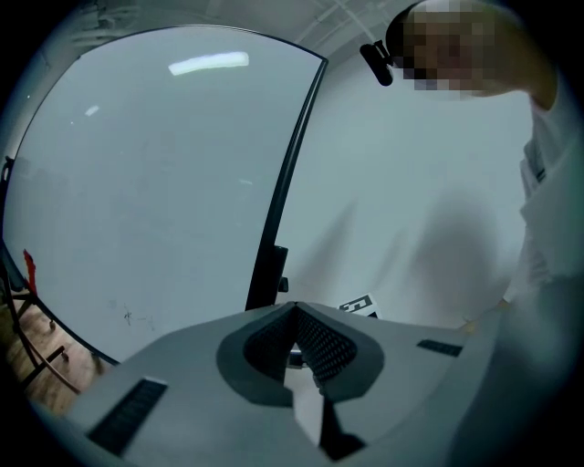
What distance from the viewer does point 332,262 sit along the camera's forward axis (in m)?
0.603

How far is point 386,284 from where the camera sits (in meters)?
0.405

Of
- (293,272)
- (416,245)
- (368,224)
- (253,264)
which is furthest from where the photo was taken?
(293,272)

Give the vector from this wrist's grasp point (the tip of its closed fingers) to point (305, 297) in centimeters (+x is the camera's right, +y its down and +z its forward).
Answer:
(5.6, 28.2, 56.0)

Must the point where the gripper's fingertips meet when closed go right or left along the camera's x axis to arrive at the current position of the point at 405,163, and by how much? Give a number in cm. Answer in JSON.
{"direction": "right", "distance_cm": 44.4}

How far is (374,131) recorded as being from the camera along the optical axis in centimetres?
55.8

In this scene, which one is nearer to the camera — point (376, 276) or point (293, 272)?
point (376, 276)

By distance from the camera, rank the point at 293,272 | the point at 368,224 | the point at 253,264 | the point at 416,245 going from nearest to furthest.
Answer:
the point at 253,264
the point at 416,245
the point at 368,224
the point at 293,272

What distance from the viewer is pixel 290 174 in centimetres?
21.3

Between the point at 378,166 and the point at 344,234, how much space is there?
0.349m

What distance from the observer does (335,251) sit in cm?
60.7

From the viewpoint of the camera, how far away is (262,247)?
19.3 centimetres

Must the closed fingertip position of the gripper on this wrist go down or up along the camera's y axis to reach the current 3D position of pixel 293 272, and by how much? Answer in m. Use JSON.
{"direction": "down", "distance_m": 0.178}

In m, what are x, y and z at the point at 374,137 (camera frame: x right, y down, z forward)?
(0.416, -0.490, 0.556)

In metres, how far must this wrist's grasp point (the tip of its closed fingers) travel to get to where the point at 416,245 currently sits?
0.467

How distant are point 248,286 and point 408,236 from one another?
1.644ft

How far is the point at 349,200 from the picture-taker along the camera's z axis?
612 millimetres

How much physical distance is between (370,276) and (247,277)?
0.454m

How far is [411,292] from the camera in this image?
335 millimetres

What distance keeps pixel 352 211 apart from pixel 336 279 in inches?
12.30

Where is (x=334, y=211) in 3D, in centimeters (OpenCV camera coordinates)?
(20.7, -11.0, 66.5)

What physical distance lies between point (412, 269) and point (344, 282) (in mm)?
264

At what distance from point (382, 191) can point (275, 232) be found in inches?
20.36

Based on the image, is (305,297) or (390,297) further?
(305,297)

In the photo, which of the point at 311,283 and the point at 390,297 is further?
the point at 311,283

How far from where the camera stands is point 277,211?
0.205 m

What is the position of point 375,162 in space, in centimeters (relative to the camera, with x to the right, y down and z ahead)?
(37.8, -32.3, 53.5)
